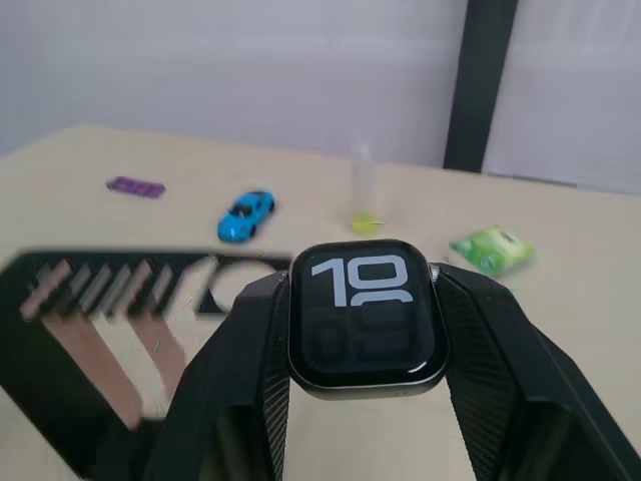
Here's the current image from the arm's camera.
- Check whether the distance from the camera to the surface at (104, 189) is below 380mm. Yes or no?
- No.
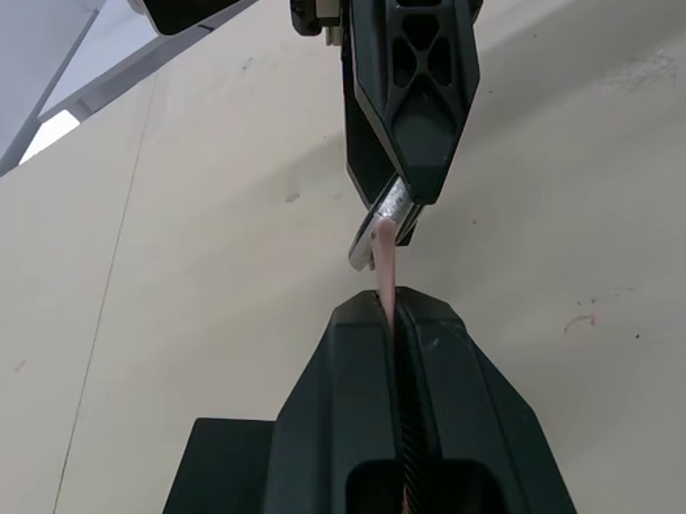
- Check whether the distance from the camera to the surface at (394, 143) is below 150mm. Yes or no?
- Yes.
